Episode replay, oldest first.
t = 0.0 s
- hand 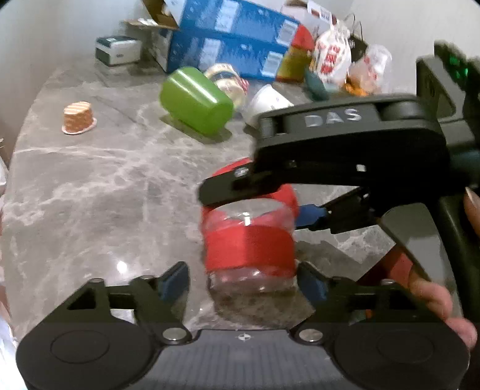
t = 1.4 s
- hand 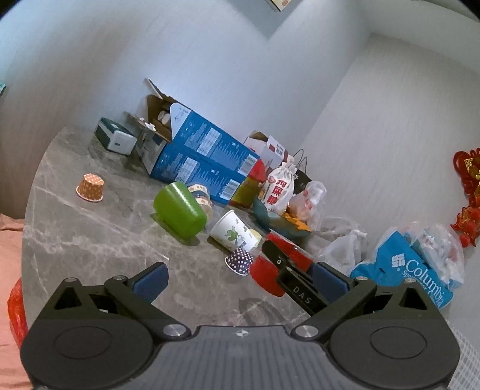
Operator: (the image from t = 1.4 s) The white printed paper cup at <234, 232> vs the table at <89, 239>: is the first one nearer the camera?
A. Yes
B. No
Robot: B
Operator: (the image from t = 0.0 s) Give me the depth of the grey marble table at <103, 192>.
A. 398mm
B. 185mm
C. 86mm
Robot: B
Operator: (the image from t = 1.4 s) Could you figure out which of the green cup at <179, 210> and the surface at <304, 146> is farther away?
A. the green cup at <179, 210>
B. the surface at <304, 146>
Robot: B
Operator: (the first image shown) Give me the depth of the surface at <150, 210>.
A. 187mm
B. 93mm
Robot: A
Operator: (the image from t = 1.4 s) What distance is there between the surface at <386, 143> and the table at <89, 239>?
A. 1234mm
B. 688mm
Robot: A
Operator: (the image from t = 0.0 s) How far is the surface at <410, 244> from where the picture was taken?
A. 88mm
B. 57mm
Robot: A
